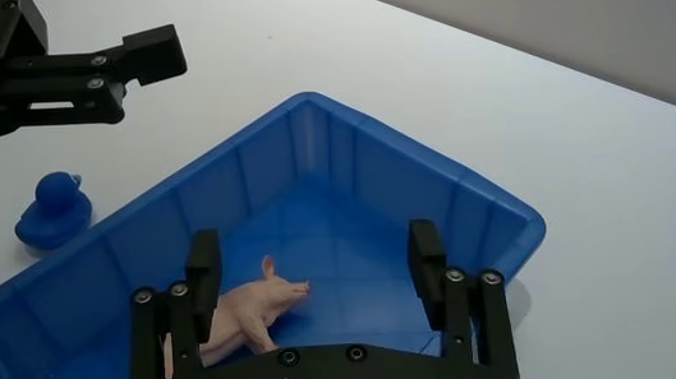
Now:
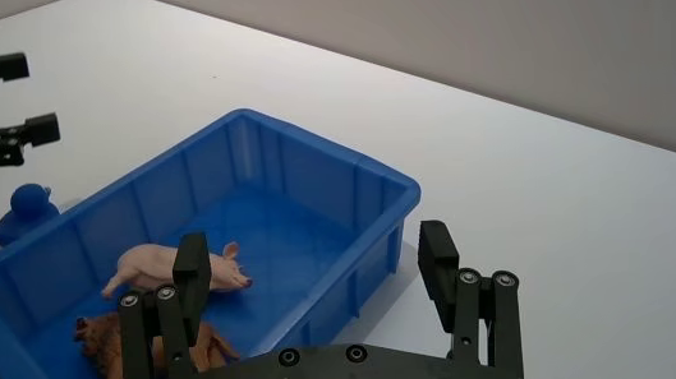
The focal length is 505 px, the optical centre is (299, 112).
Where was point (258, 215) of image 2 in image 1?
[324, 221]
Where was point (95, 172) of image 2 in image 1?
[134, 152]
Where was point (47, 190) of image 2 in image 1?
[77, 180]
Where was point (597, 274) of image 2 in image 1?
out of view
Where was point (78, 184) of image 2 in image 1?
[115, 166]
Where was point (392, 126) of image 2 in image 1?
[484, 112]
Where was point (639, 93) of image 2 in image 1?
out of view
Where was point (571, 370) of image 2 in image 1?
out of view
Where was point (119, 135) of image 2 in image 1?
[162, 106]
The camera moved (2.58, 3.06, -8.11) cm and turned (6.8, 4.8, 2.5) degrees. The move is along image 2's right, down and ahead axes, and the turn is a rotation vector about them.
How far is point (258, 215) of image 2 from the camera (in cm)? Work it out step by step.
Same point in image 1: (324, 221)
Lens distortion: small
With the camera's turn undone = (324, 221) rotated by (-6.8, -4.8, -2.5) degrees = (288, 285)
Shift in y = 285 − 215 = 70 px
Pixels from centre = 285 − 112 = 173 px
Depth = (focal length × move down − pixels from centre × move ahead) ÷ shift = (505 × 3.06 − 173 × (-8.11)) ÷ 70 = (1545.3 − (-1403.03)) ÷ 70 = 2948.33 ÷ 70 = 42.1 cm
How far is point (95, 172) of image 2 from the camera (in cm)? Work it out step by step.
Same point in image 1: (134, 152)
Lens distortion: small
With the camera's turn undone = (134, 152) rotated by (-6.8, -4.8, -2.5) degrees = (86, 224)
Shift in y = 224 − 172 = 52 px
Pixels from centre = 224 − 112 = 112 px
Depth = (focal length × move down − pixels from centre × move ahead) ÷ shift = (505 × 3.06 − 112 × (-8.11)) ÷ 52 = (1545.3 − (-908.32)) ÷ 52 = 2453.62 ÷ 52 = 47.2 cm
